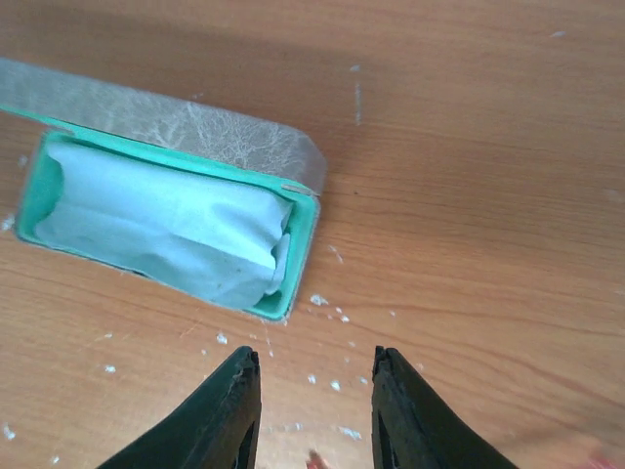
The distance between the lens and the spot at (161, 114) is 12.7 centimeters.
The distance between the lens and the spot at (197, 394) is 6.8 centimeters.
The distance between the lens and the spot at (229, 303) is 18.6 centimeters.
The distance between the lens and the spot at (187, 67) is 21.9 centimeters.
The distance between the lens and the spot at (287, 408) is 19.7 centimeters.
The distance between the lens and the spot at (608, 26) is 18.8 centimeters.
